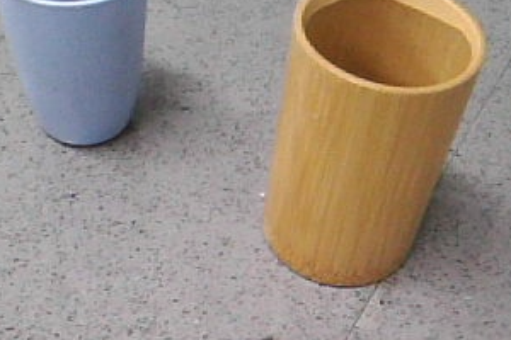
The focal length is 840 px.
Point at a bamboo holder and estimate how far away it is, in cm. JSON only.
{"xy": [385, 53], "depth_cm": 40.1}
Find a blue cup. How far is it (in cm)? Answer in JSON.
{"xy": [75, 36], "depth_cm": 40.4}
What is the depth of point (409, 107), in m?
0.332
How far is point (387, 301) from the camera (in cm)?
42.1
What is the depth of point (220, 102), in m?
0.511
